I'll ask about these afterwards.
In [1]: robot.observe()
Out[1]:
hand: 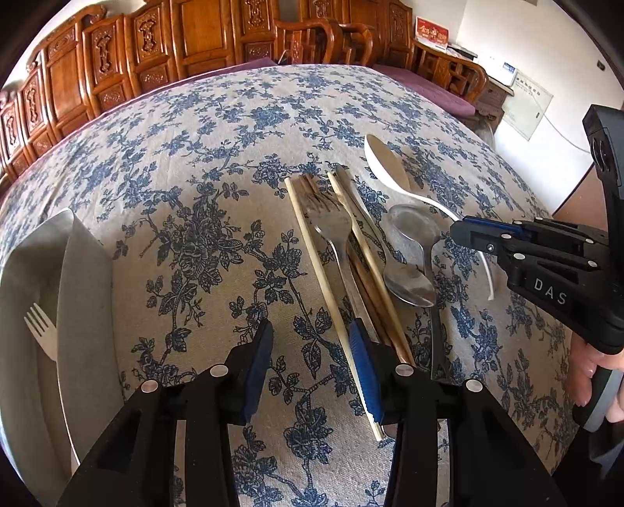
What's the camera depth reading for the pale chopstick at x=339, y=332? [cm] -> 13.0
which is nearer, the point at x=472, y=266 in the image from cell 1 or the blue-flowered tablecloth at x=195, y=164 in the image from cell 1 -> point at x=472, y=266 in the image from cell 1
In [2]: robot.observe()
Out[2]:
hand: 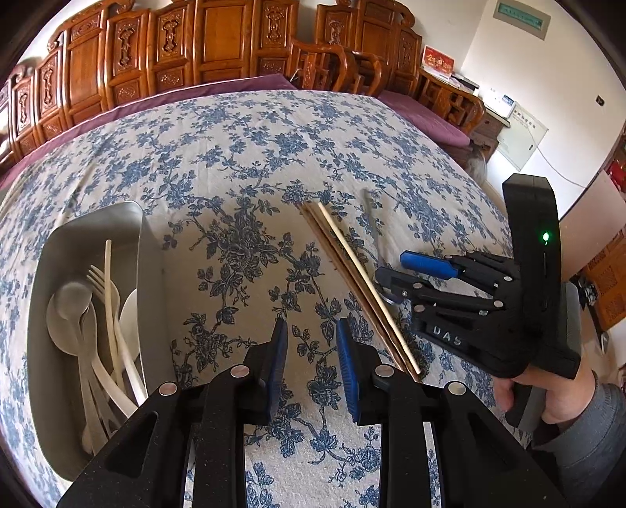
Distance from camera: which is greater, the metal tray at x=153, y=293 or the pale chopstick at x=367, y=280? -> pale chopstick
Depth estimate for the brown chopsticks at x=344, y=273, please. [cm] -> 21.4
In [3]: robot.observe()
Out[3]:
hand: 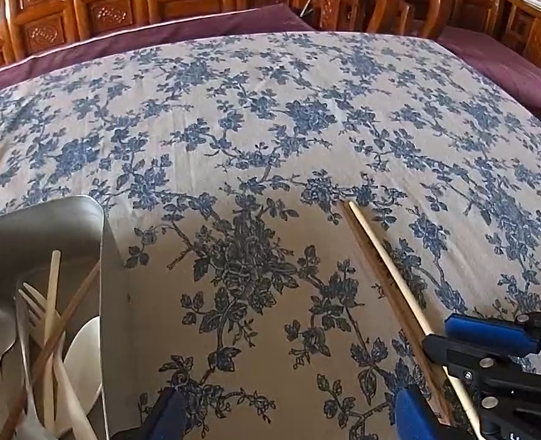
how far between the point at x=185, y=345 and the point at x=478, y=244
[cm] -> 22.2
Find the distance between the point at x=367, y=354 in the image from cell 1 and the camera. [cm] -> 8.8
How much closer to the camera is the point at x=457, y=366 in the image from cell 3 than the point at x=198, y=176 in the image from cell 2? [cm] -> 8.4
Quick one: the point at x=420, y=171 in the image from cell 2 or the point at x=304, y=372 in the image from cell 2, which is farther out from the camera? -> point at x=420, y=171 in the image from cell 2
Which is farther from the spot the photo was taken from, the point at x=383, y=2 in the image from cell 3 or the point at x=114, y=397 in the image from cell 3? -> point at x=383, y=2 in the image from cell 3
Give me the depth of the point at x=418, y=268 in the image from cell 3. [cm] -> 24.5
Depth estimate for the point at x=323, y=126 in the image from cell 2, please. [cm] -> 37.4
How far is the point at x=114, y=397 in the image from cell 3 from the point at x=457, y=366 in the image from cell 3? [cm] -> 16.5
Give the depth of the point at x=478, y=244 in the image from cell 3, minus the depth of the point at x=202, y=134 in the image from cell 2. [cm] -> -4.6
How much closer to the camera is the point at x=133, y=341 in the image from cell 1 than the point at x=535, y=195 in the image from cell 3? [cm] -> 20.4
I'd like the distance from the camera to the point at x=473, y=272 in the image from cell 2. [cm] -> 16.8
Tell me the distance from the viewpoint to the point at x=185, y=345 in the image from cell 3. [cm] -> 20.2
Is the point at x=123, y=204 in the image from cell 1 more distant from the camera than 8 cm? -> yep
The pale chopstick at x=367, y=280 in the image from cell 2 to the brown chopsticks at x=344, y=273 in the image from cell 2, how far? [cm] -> 2.1
